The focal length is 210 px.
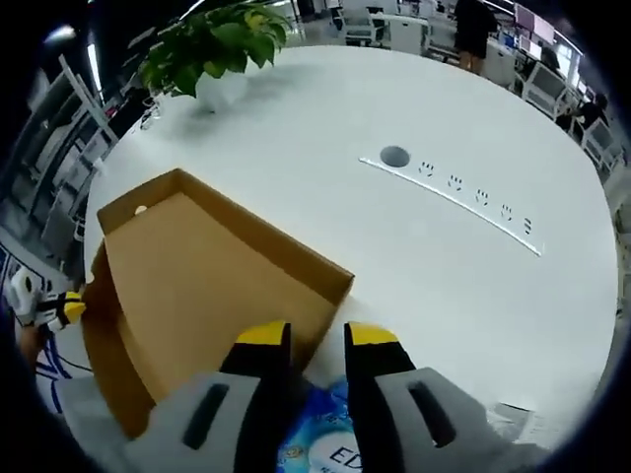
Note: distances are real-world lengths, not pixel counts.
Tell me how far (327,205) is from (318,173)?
0.051 metres

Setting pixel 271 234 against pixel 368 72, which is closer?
pixel 271 234

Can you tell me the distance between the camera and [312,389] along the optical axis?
0.471ft

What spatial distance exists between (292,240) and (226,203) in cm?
9.3

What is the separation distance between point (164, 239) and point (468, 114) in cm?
54.1

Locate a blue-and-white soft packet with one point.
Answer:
(320, 433)

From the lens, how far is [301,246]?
16.5 centimetres

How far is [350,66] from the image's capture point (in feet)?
1.402

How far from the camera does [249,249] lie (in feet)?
0.688

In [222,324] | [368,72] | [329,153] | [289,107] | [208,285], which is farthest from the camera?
[368,72]

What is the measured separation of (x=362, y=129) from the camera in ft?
0.933

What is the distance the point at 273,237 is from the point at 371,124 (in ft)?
0.785

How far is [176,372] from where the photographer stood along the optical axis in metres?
0.111

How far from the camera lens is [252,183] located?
27.3 centimetres

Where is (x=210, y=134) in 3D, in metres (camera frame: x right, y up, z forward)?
(-0.233, 0.217, 0.379)

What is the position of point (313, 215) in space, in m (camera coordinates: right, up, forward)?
(-0.004, 0.020, 0.230)

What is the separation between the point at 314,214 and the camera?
231 mm

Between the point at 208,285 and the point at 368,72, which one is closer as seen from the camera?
the point at 208,285
